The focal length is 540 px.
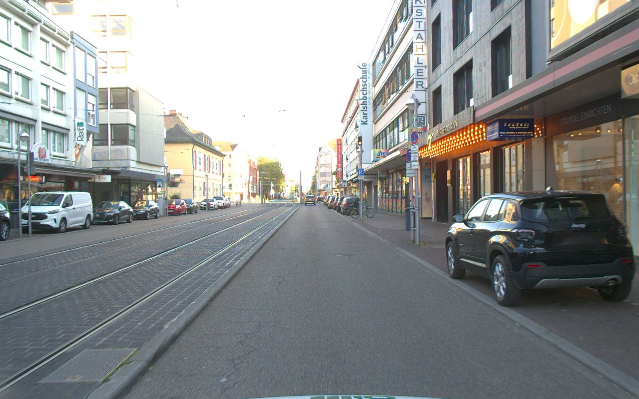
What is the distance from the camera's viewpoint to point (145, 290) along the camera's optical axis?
841 cm

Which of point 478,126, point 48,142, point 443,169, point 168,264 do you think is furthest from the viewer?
point 48,142

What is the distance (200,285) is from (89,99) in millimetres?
35864

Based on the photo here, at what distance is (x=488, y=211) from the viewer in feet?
28.0

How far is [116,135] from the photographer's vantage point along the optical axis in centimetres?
5514

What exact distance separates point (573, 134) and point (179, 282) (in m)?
11.4

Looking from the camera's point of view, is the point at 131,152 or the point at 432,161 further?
the point at 131,152

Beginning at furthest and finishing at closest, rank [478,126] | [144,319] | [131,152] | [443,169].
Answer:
[131,152] > [443,169] > [478,126] > [144,319]

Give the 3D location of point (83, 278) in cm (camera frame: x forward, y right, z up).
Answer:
(972, -437, -142)

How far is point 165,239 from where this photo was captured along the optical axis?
18.4 m

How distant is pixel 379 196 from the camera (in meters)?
52.0

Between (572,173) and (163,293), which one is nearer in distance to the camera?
(163,293)

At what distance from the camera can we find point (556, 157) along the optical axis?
1524cm

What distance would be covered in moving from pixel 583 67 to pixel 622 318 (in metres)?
4.93

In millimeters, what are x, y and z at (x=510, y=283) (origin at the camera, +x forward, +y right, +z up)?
(7308, 2529, -1129)

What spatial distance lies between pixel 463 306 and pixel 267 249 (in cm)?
861

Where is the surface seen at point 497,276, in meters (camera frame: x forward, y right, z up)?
(7.81, 2.51, -1.11)

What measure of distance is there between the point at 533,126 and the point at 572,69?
4897 millimetres

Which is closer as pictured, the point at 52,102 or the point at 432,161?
the point at 432,161

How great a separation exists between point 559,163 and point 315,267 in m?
8.19

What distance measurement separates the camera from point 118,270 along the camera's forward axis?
10.9 m

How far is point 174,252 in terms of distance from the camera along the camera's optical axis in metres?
14.1

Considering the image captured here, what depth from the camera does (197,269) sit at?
10.8 metres
